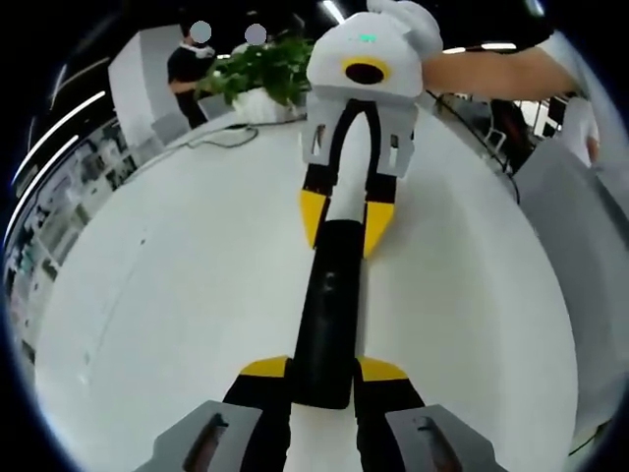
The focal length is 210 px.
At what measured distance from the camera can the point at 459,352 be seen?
0.125 m

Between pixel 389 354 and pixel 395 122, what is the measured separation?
0.174m

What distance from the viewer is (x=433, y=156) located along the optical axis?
33.0cm

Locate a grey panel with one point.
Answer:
(579, 226)

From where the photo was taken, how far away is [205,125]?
72.6 centimetres

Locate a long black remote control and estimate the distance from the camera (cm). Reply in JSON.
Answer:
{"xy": [328, 295], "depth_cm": 13.2}

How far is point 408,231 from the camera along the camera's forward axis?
8.14 inches

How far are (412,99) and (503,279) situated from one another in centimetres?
19.2

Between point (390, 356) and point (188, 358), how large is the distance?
0.538 feet

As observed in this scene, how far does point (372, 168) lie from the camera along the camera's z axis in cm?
14.5

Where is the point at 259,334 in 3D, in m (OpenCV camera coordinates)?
(-0.051, 0.063, 0.148)

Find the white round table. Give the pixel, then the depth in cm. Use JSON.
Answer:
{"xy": [177, 295], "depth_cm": 17.2}

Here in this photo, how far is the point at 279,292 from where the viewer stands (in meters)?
0.171

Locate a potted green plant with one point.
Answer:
(261, 70)

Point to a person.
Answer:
(188,64)

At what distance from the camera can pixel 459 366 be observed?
0.118 m

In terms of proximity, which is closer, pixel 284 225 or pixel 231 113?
pixel 284 225

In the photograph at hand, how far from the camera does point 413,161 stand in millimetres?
312

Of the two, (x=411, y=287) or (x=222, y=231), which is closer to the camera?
(x=411, y=287)

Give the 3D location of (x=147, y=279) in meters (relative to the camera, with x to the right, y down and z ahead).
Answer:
(-0.218, 0.031, 0.186)

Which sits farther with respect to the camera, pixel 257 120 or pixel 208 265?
pixel 257 120

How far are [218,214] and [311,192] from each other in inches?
6.31
